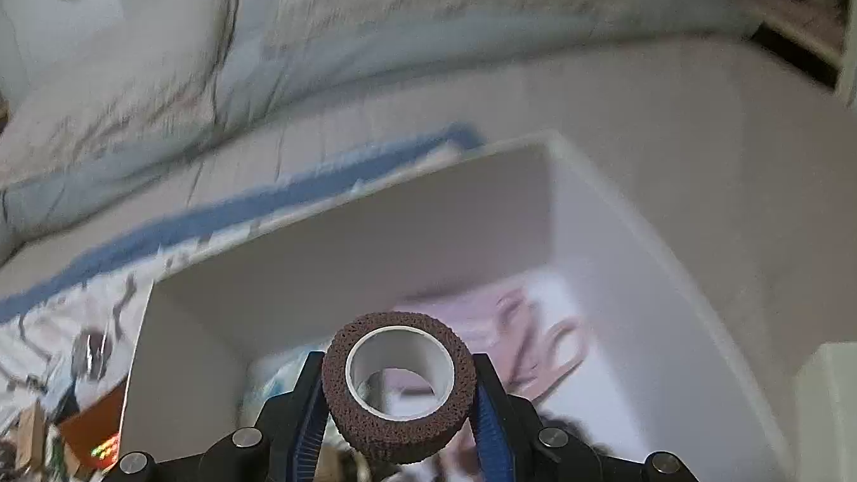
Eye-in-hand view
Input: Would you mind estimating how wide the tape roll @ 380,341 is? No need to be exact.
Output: 4 centimetres
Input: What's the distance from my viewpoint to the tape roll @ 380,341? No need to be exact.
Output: 11 centimetres
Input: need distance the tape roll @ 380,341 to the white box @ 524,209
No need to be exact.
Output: 16 centimetres
